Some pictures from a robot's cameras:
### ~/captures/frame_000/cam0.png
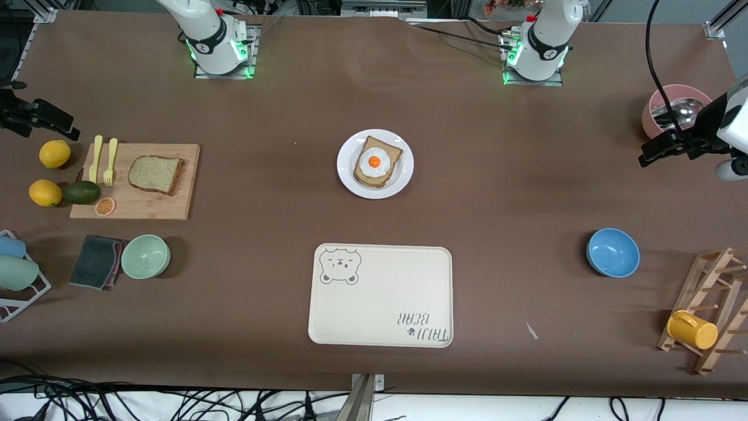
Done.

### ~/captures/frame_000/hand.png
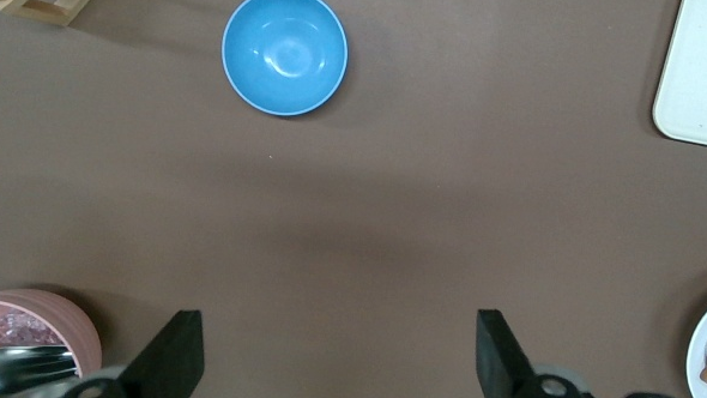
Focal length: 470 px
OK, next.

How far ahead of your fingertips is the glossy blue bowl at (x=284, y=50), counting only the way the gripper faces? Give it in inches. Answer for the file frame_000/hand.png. 15.1 inches
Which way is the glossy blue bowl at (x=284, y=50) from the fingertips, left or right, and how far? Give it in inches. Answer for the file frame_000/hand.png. left by 3.5 inches
